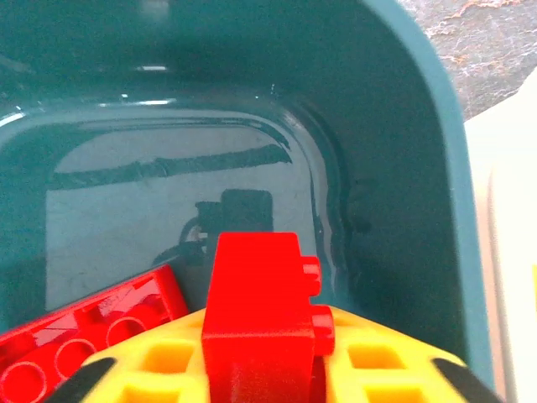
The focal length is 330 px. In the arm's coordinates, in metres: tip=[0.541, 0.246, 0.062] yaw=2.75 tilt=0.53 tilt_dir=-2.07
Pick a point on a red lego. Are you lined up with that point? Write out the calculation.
Red lego: pixel (263, 335)
Where the gripper would land: (273, 322)
Gap right in the picture ~ -0.004 m
Gap up in the picture ~ 0.007 m (measured in the arm's xy plane; from this camera angle, the point appears below the landing spot)
Picture right, in the arm's axes = (cos(yaw), sin(yaw)) = (cos(2.75), sin(2.75)) = (-0.924, 0.382)
Picture up, in the arm's axes = (-sin(yaw), cos(yaw)) = (-0.382, -0.924)
Move = gap right * picture right + gap up * picture up = -0.004 * (-0.924, 0.382) + 0.007 * (-0.382, -0.924) = (0.001, -0.008) m
New position = tip + move = (0.541, 0.246) + (0.001, -0.008) = (0.542, 0.238) m
Length of the move = sqrt(0.001**2 + (-0.008)**2) = 0.008 m
Lined up (within 0.02 m)? 0.008 < 0.02, so yes
